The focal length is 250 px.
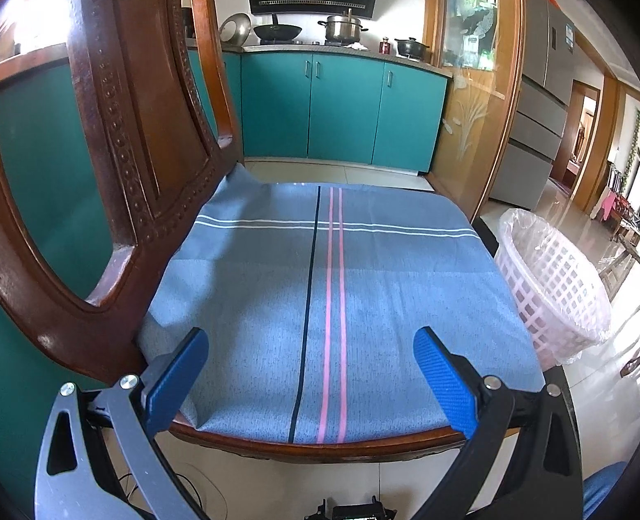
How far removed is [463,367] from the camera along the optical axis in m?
0.076

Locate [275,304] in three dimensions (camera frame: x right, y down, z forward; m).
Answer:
(-0.044, 0.043, 0.241)

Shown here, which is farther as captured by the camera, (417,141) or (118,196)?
(417,141)

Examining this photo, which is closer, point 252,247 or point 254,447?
point 254,447

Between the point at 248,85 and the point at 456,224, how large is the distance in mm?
1403

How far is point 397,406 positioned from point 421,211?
30.4 cm

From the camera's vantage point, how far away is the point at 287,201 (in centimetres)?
38.1

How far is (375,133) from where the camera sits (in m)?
1.394

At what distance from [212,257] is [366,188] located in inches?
10.77

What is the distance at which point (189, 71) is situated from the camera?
202mm

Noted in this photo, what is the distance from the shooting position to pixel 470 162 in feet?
3.529

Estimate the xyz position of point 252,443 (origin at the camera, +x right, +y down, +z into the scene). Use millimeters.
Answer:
(-48, 135, 144)

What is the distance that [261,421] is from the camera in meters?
0.147

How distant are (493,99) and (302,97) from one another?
103.9cm

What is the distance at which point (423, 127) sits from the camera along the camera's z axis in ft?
4.408

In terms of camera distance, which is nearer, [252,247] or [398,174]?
[252,247]

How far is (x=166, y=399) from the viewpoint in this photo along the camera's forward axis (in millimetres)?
63
